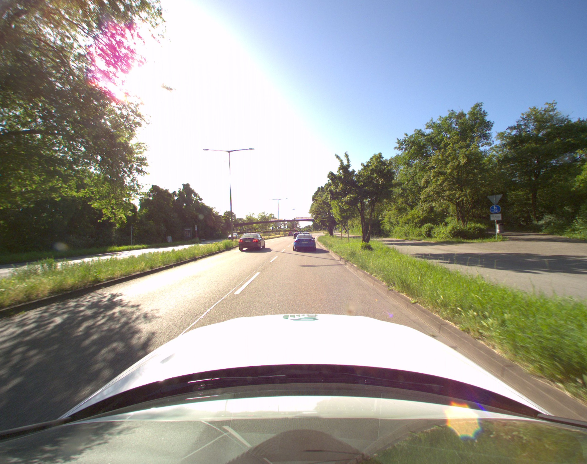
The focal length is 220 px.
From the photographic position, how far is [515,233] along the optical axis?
20345 millimetres

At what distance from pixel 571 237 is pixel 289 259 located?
19.7m

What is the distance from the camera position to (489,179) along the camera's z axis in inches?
703

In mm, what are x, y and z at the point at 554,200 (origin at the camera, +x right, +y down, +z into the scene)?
(23509, -2699, 20115)

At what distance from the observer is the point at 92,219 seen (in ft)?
109

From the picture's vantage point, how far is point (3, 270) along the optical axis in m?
12.6

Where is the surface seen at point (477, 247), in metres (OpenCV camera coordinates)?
(10.63, 0.96, 13.01)

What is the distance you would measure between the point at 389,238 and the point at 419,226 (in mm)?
4000

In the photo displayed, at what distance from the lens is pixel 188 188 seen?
53591 millimetres

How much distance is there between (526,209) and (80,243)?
180 ft

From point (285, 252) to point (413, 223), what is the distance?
18.1m

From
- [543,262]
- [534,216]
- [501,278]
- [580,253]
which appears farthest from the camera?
[534,216]

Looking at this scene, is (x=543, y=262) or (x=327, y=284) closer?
(x=327, y=284)

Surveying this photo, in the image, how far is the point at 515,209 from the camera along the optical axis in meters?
26.5

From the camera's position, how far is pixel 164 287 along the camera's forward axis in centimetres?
636

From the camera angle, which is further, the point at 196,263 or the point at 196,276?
the point at 196,263

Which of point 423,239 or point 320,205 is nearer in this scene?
point 423,239

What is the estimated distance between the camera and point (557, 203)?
19.7 metres

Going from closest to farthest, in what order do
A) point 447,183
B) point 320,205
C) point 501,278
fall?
point 501,278, point 447,183, point 320,205

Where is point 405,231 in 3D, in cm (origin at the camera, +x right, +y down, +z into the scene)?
(1348, 16, 2755)

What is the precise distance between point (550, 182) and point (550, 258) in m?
19.7

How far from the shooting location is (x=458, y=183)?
1748 cm

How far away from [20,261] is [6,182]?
59.6ft
